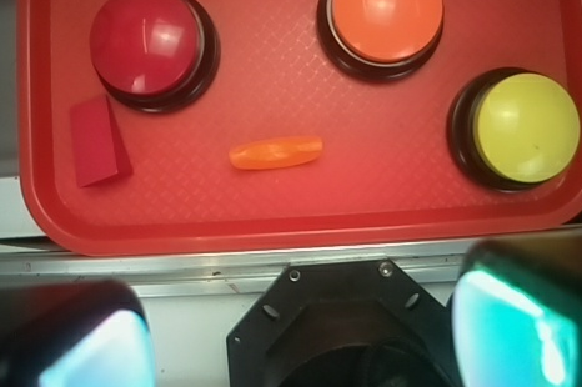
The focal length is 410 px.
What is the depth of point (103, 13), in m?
0.256
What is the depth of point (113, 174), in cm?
26.5
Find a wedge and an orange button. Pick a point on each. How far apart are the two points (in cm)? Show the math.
Wedge: pixel (101, 145), depth ≈ 26.8 cm
Orange button: pixel (382, 9), depth ≈ 25.3 cm
Offset in the image plane ≈ 20.1 cm
Depth offset = 26.8 - 25.3 = 1.5 cm
Distance = √(offset in the image plane² + depth offset²) = √(20.1² + 1.5²) = 20.2 cm
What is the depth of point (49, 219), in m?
0.268
